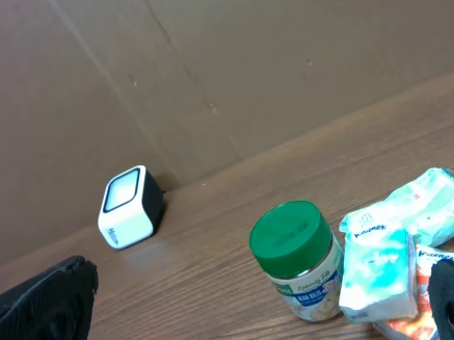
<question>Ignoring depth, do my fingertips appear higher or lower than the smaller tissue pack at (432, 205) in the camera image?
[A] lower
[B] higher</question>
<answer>[A]</answer>
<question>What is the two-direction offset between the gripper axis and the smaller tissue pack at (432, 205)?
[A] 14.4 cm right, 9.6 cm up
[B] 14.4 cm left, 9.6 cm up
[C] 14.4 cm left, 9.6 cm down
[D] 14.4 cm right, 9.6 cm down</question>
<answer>[D]</answer>
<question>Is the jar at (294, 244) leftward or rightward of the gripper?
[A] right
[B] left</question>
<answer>[A]</answer>
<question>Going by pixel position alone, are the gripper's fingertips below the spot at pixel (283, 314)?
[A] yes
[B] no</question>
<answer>[B]</answer>
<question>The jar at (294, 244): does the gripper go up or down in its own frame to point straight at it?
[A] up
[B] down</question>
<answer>[B]</answer>
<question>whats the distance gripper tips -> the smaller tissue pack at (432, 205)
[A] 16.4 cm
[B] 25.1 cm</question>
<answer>[B]</answer>
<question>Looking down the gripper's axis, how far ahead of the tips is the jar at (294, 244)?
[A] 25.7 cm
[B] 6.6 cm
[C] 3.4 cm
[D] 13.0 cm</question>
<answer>[D]</answer>
